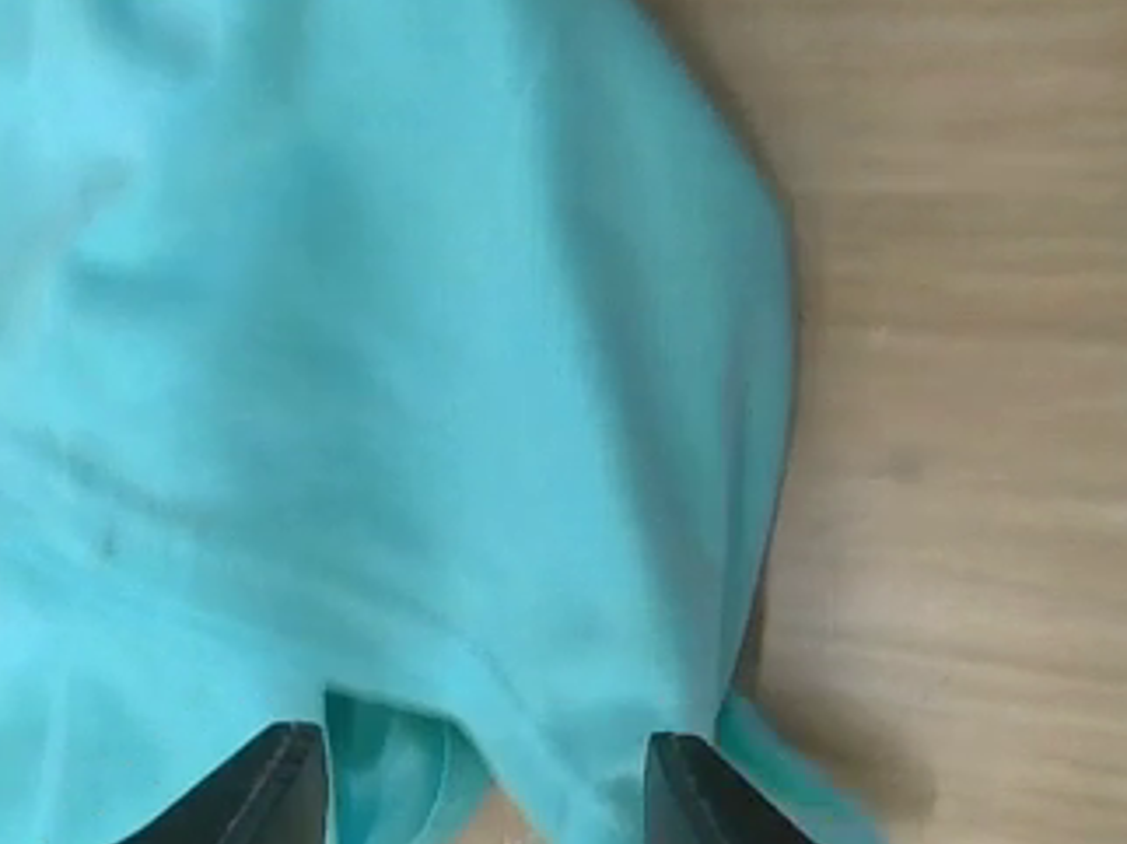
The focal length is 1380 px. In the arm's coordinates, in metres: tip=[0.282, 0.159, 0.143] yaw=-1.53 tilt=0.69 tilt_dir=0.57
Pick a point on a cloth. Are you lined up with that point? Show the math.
Cloth: pixel (243, 302)
Where the gripper would land if it went straight down: (720, 531)
Error right in the image ≈ -0.077 m
Error up in the image ≈ 0.039 m
Image right, in the arm's axes = (cos(yaw), sin(yaw)) = (cos(-1.53), sin(-1.53)) = (0.041, -0.999)
Image up, in the arm's axes = (-sin(yaw), cos(yaw)) = (0.999, 0.041)
Move = error right * image right + error up * image up = -0.077 * (0.041, -0.999) + 0.039 * (0.999, 0.041) = (0.036, 0.079) m
Goal = tip + move = (0.282, 0.159) + (0.036, 0.079) = (0.318, 0.238) m
Length of the move = sqrt(0.036^2 + 0.079^2) = 0.087 m
Lined up (within 0.02 m)? 0.087 >= 0.02, so no
